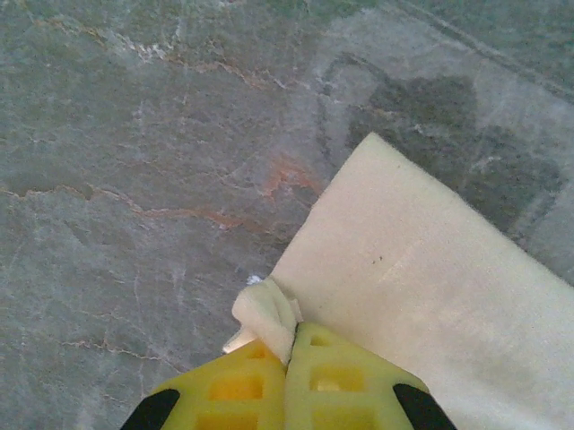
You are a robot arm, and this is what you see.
The bare table seen at [134, 135] and the off-white shirt seen at [431, 295]: which of them is farther from the lens? Reply in plain English.

That would be the bare table.

Determine whether the spot at [124, 179] or the spot at [367, 334] is closer to the camera. Reply in plain English.

Going with the spot at [367, 334].

Nearer to camera: the spot at [389, 75], or the spot at [100, 353]? Reply in plain English.

The spot at [389, 75] is closer.

distance camera the spot at [498, 269]
Reply in plain English.

7.8 centimetres.

